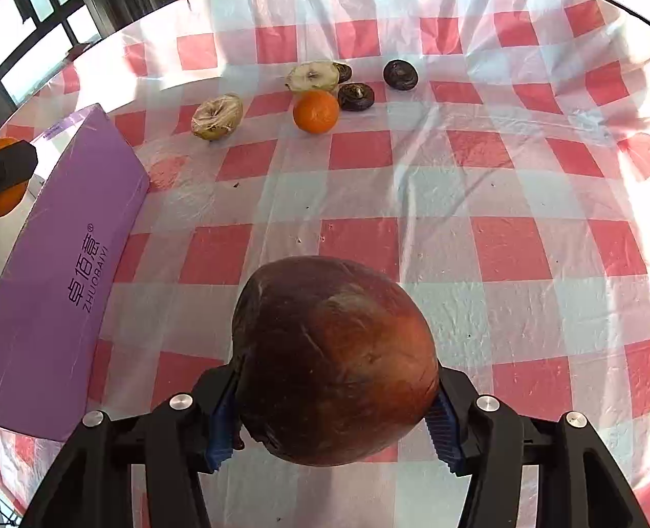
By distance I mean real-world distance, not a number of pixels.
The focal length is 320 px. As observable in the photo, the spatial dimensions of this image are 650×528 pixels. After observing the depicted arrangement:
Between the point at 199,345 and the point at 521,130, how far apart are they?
14.12 inches

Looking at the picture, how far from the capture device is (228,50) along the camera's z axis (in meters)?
0.342

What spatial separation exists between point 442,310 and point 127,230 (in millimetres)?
295

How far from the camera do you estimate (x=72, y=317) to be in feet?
0.630

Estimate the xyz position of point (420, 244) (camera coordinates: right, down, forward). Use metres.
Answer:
(0.067, -0.014, 0.216)

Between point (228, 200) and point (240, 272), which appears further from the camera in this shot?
point (228, 200)

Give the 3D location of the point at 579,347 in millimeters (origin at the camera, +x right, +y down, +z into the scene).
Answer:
(168, 56, 153)

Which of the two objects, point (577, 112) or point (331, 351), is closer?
point (331, 351)

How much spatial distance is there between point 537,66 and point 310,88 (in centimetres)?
30.1

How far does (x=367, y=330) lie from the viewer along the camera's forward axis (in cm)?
6.8

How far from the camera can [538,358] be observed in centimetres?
15.8

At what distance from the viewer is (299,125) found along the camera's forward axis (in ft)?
0.943

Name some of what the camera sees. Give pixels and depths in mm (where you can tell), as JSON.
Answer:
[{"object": "purple wall", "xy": [51, 282]}, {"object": "checked cloth", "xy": [486, 180], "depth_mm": 236}, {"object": "big dark red fruit", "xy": [338, 359], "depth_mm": 64}]

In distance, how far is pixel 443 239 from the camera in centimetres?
21.5

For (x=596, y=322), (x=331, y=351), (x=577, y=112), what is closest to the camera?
(x=331, y=351)

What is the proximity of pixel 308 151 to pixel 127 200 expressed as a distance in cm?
19.2

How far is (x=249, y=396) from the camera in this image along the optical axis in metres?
0.071

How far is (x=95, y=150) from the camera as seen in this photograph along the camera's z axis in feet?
0.722
